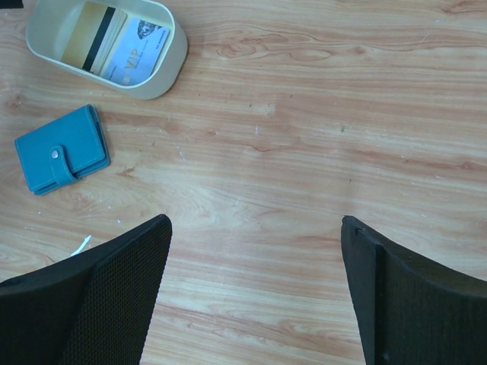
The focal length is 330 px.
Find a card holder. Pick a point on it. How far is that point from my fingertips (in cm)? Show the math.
Where the fingertips would meet: pixel (255, 223), depth ≈ 14.9 cm
Card holder: pixel (62, 151), depth ≈ 37.3 cm
Forward = object depth - fingertip depth = 37.3 - 14.9 = 22.4 cm
Right of the fingertips ≈ -23.2 cm
Down from the fingertips ≈ -5.3 cm
Straight-line distance = √(forward² + right² + down²) = √(22.4² + (-23.2)² + (-5.3)²) = 32.7 cm
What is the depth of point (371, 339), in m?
0.105
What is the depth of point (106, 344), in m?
0.090
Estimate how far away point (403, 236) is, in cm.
31.6
